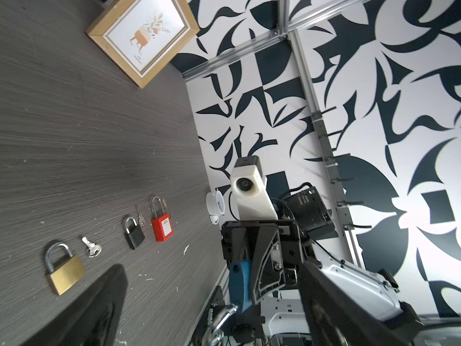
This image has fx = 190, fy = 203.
If the black padlock at pixel 135,236 were put where the brass padlock at pixel 64,275 is and the brass padlock at pixel 64,275 where the black padlock at pixel 135,236 is, would the brass padlock at pixel 64,275 be moving away from the camera?
Options: no | yes
=> yes
Were this image turned on its side counterclockwise, would the red padlock at pixel 162,221 be shown below or above the brass padlock at pixel 64,275?
Options: above | below
=> above
To close the horizontal gap between the brass padlock at pixel 64,275 and the gripper by moving only the gripper, should it be shifted left or right?
Options: left | right
=> left
Assuming grippers parked at each side edge of the image and the closer one picks things up, will the left gripper pick up the black padlock at pixel 135,236?
Options: yes | no
=> yes
